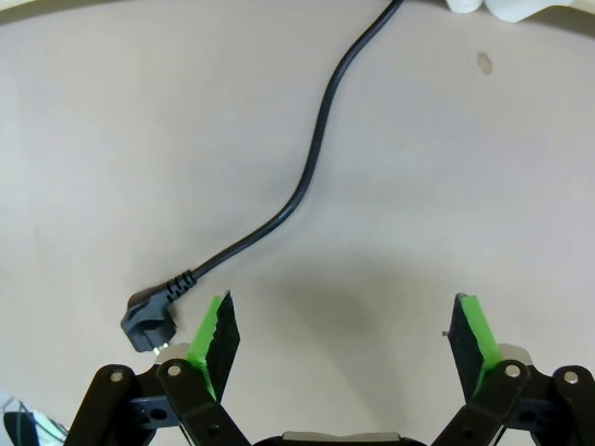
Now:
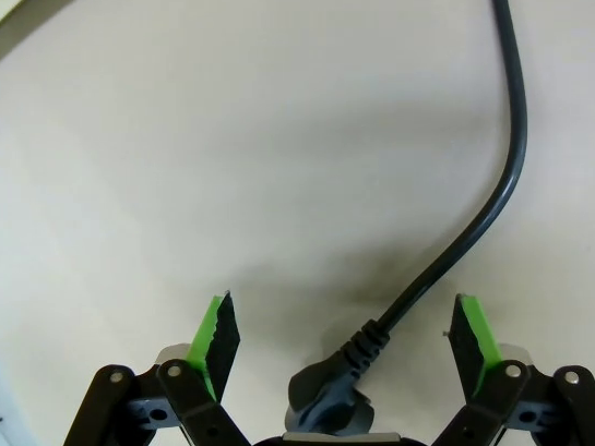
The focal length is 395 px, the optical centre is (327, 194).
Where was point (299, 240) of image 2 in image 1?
[166, 209]
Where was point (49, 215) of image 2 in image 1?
[20, 142]
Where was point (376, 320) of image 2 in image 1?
[193, 272]
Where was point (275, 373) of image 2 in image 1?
[126, 292]
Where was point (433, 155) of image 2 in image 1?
[253, 184]
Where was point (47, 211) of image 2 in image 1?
[20, 138]
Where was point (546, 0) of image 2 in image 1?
[356, 112]
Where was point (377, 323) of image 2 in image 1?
[191, 272]
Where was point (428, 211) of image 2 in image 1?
[240, 215]
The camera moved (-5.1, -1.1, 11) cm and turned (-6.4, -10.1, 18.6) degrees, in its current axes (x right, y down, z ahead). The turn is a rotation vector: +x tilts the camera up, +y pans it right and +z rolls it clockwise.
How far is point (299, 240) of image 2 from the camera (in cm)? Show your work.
Same point in image 1: (166, 209)
Lens distortion: too large to triangulate
Estimated depth ≈ 17.2 cm
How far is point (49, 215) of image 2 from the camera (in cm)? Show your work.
Same point in image 1: (20, 142)
Lens distortion: too large to triangulate
Estimated depth ≈ 21.7 cm
